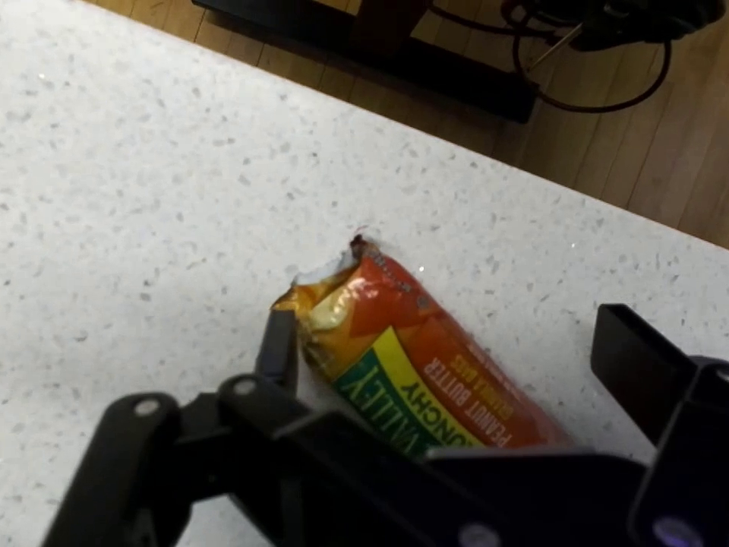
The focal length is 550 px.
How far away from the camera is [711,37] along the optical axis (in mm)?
1124

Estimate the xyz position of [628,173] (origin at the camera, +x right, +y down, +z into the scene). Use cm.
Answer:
(52.1, -19.8, 111.7)

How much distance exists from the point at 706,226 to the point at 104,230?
125.1 cm

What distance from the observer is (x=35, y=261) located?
0.166 metres

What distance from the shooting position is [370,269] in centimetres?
15.6

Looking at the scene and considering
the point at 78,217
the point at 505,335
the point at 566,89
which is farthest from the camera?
the point at 566,89

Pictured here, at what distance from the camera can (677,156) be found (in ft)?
3.705

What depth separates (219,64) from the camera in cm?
16.8

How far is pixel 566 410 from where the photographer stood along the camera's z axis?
19.5 cm

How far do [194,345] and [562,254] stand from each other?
12.5cm

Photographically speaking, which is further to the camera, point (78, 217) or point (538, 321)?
point (538, 321)

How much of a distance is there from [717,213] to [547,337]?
46.02 inches

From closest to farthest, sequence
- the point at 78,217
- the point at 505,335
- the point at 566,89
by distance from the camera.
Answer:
the point at 78,217
the point at 505,335
the point at 566,89

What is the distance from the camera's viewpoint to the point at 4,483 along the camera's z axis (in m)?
0.171

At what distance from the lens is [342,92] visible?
1026 mm

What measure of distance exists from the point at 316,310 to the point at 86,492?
3.27 inches

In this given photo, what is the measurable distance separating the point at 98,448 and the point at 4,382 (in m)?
0.100

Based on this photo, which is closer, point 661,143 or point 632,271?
point 632,271

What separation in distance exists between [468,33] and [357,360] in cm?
98.1

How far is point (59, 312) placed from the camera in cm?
16.8

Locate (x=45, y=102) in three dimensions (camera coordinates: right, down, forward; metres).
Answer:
(-0.096, -0.051, 0.162)

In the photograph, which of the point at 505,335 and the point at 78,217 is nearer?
the point at 78,217

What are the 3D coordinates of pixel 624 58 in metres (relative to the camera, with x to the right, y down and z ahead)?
(0.506, -0.419, 1.098)
